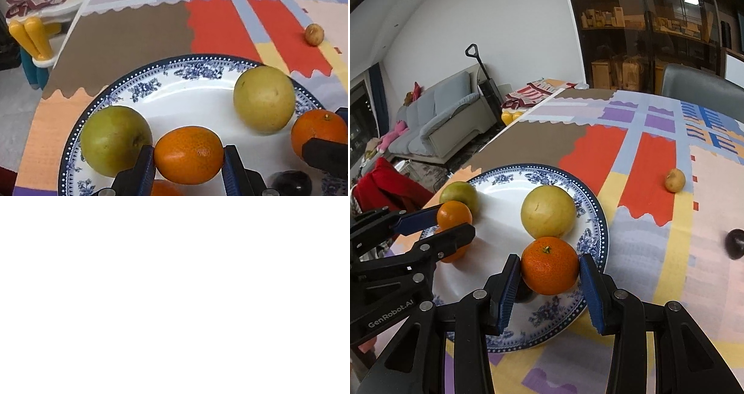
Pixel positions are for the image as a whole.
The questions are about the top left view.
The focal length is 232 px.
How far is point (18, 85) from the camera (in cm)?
125.9
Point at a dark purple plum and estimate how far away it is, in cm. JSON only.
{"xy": [289, 185], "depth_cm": 12.6}
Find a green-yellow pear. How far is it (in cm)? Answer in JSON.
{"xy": [114, 139], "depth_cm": 12.9}
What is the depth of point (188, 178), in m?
0.104
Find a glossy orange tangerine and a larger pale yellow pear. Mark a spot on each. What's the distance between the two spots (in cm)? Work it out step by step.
Glossy orange tangerine: pixel (189, 155), depth ≈ 10.3 cm
Larger pale yellow pear: pixel (264, 99), depth ≈ 14.8 cm
Offset across the image ≈ 5.6 cm
Depth offset = 14.8 - 10.3 = 4.5 cm
Straight-line distance = sqrt(offset across the image^2 + depth offset^2) = sqrt(5.6^2 + 4.5^2) = 7.2 cm
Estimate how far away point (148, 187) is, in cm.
9.8
